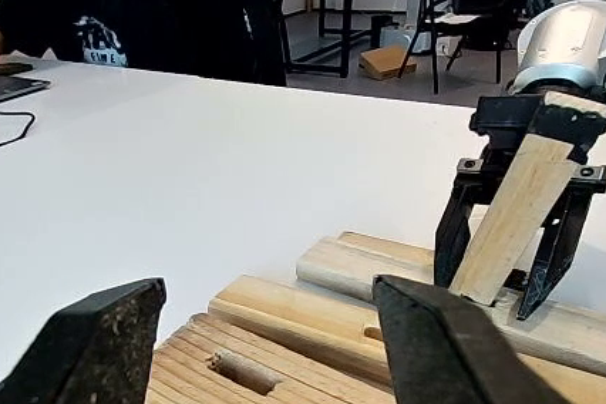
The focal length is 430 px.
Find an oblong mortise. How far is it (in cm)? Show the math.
Location: (225, 362)
Opposite edges: (212, 355), (273, 386)
Span in the image = √((273 − 212)² + (386 − 355)²) = 68 px
Real span ≈ 3.7 cm
Distance from the camera = focal length × real span / span in the image = 430 × 3.7 / 68 = 23.4 cm
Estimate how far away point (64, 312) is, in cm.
7.3
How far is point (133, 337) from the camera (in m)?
0.082
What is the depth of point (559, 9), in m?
0.272
